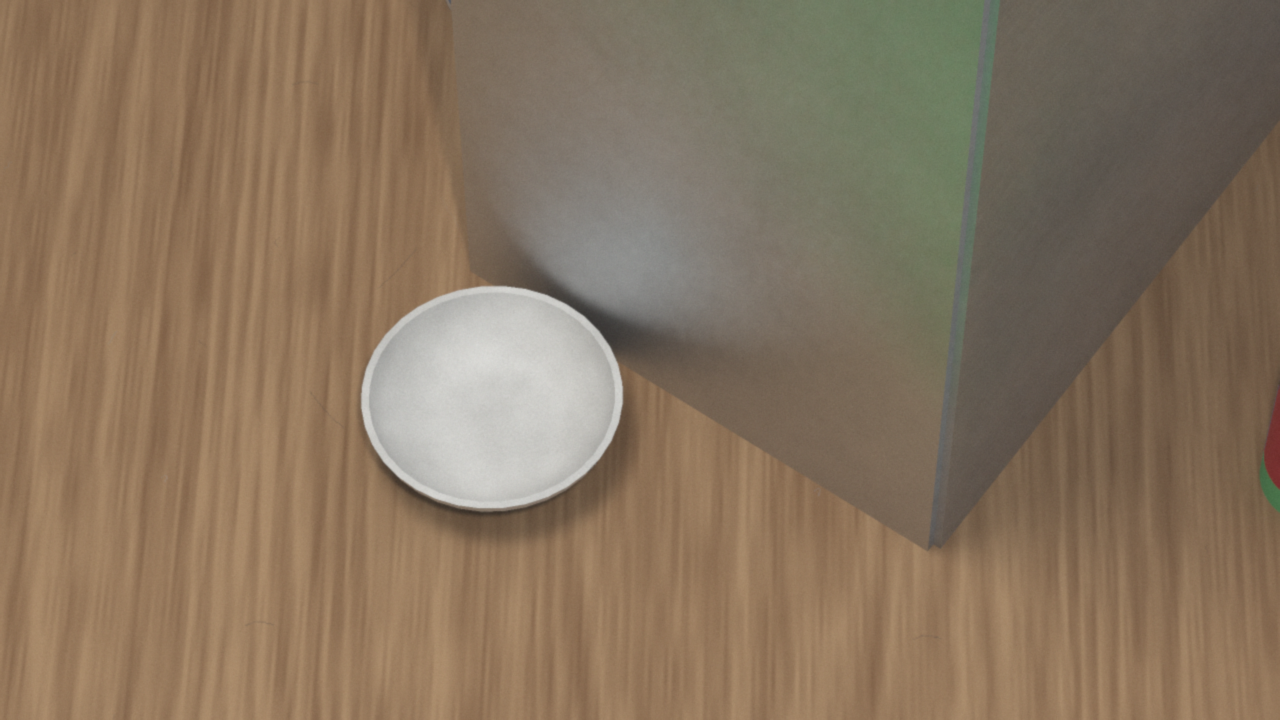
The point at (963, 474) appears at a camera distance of 1.65 meters.
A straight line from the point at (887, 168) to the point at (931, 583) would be 0.24 meters long.
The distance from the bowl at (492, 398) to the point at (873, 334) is 0.20 meters.
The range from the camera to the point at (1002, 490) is 1.69 meters.
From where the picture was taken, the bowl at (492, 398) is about 1.71 meters away.
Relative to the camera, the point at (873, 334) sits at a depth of 1.58 meters.
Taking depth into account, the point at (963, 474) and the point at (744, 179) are 0.17 meters apart.
